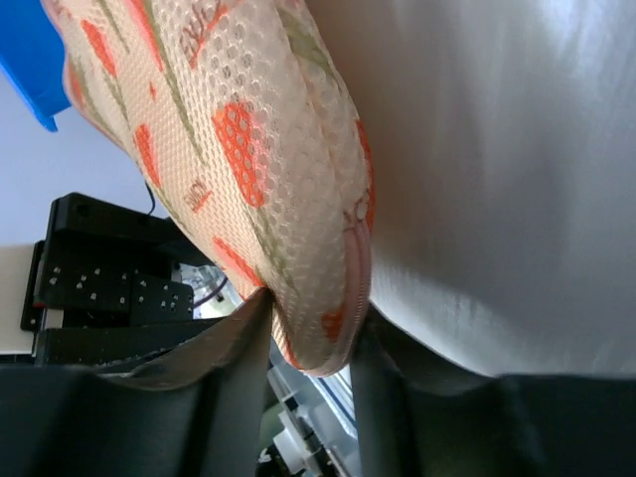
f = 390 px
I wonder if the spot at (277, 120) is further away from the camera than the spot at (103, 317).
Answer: no
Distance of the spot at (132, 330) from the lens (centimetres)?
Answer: 21.1 cm
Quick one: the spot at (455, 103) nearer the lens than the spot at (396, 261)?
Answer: yes
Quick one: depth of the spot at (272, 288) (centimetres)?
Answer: 12.3 cm
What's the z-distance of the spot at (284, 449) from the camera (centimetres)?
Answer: 103.6 cm
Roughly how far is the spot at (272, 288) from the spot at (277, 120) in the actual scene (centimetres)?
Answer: 5.7 cm
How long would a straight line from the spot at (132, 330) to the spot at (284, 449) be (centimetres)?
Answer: 96.9 cm
